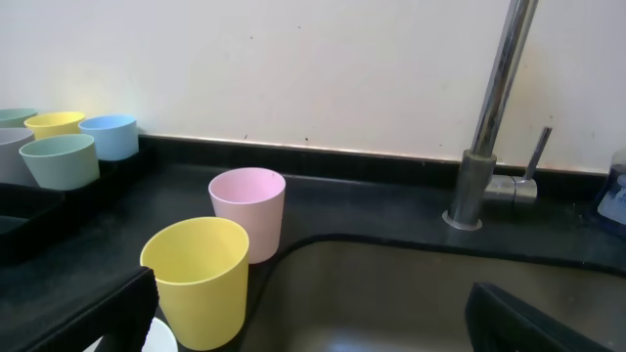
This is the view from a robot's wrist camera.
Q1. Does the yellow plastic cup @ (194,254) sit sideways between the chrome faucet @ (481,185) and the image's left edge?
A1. Yes.

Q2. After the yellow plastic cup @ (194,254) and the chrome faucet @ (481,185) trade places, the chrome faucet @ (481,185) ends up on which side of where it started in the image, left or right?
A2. Left.

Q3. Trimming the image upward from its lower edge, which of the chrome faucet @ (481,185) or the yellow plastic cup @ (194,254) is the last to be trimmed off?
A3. The chrome faucet.

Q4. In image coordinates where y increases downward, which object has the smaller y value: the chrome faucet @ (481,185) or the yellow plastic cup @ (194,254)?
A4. The chrome faucet.

